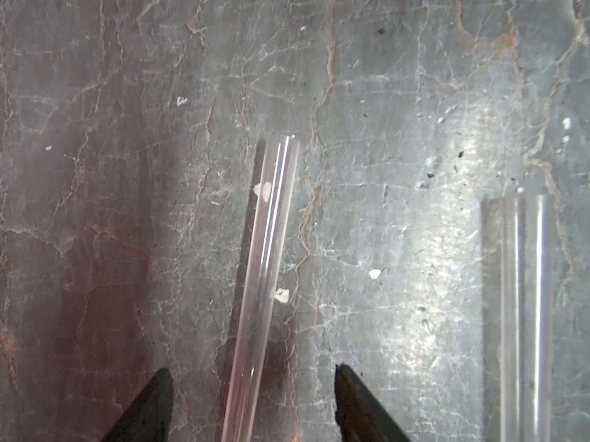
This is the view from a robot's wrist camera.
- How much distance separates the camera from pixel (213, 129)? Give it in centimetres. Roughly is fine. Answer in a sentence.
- Pixel (213, 129) has a depth from the camera of 13 cm.
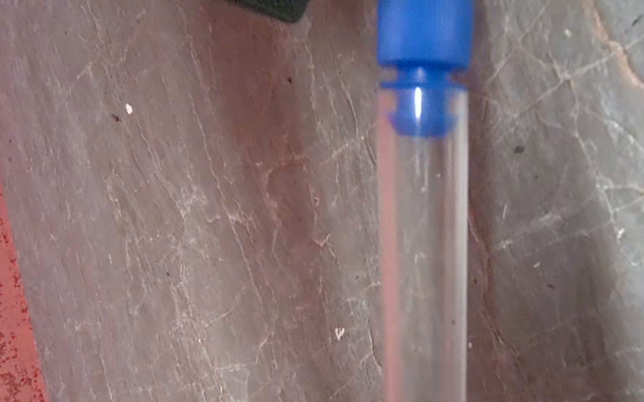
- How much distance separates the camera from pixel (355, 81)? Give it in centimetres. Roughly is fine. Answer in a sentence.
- Pixel (355, 81) has a depth from the camera of 17 cm.
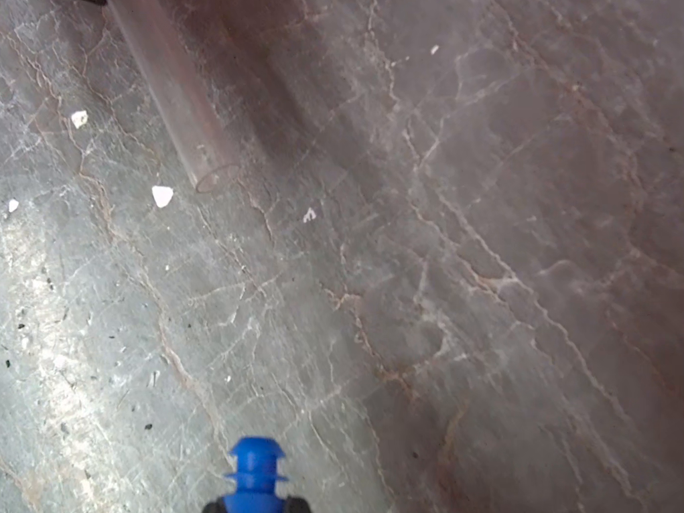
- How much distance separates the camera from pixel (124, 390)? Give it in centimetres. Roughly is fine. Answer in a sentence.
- Pixel (124, 390) has a depth from the camera of 16 cm.
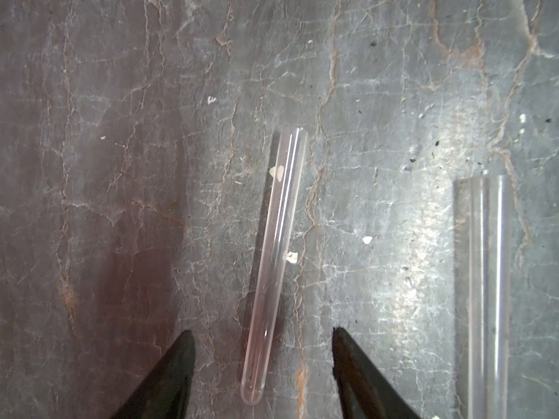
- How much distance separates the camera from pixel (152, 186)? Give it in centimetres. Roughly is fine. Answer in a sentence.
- Pixel (152, 186) has a depth from the camera of 15 cm.
